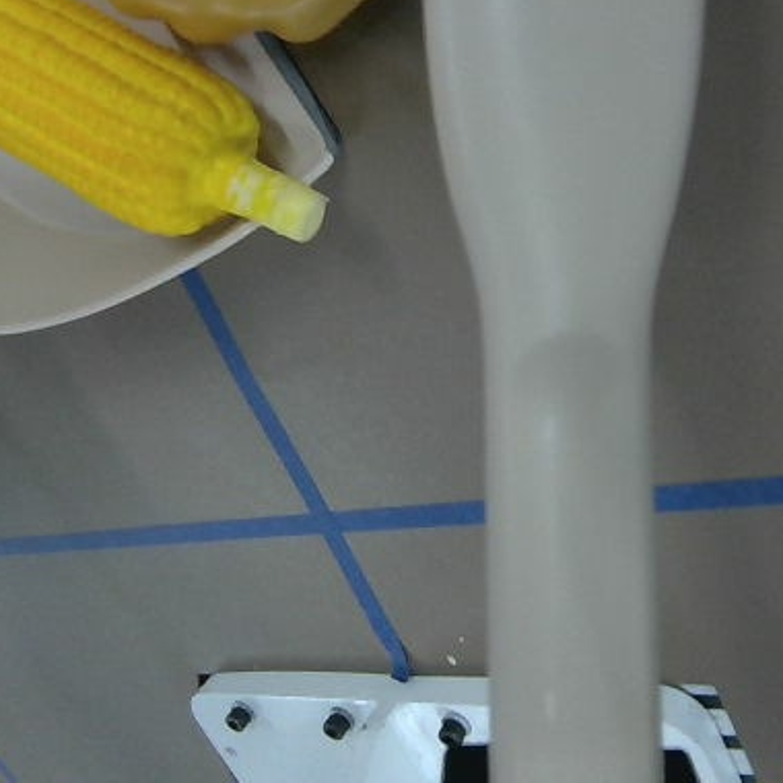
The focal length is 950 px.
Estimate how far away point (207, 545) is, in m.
0.41
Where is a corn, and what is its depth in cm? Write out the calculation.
Location: (116, 114)
Endpoints: (19, 157), (104, 16)
Size in pixels = sqrt((104 - 19)**2 + (157 - 16)**2) = 165 px
True size ~ 4.7 cm
Distance from the camera = focal length * true size / size in pixels = 950 * 4.7 / 165 = 27.1 cm
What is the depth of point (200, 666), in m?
0.46
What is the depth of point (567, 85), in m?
0.13
